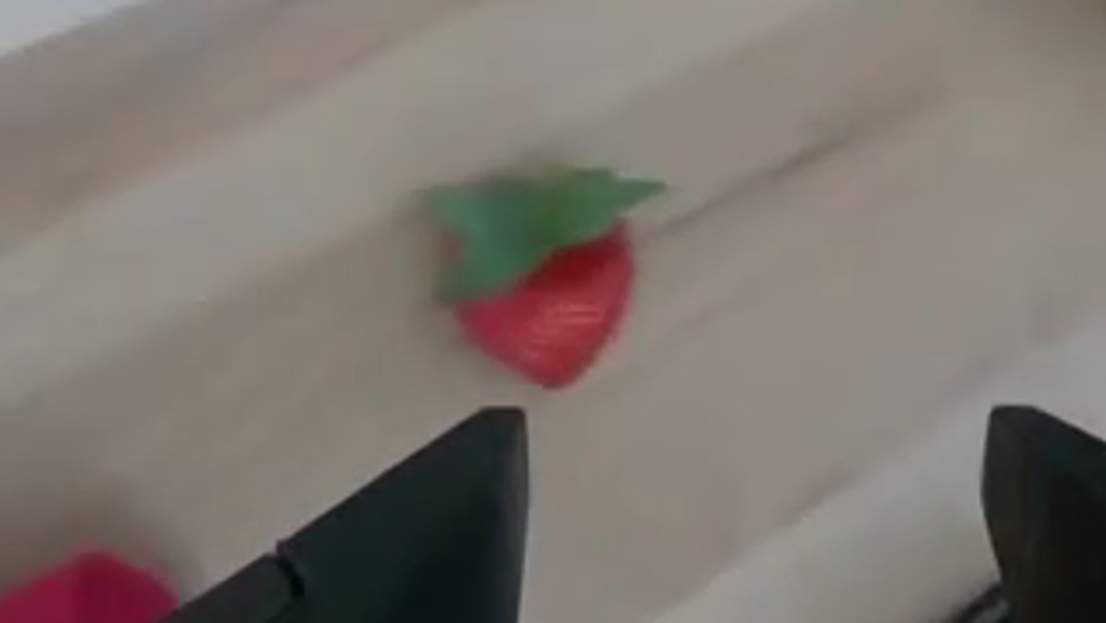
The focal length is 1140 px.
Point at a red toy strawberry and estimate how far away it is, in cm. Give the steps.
Pixel: (533, 225)
Edges: (501, 363), (551, 177)
Size in pixels = sqrt((551 - 501)^2 + (363 - 177)^2) = 193 px
True size ≈ 3.3 cm
Depth = focal length * true size / size in pixels = 1140 * 3.3 / 193 = 19.5 cm
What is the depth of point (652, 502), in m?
0.22
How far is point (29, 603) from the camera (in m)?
0.15
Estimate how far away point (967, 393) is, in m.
0.25
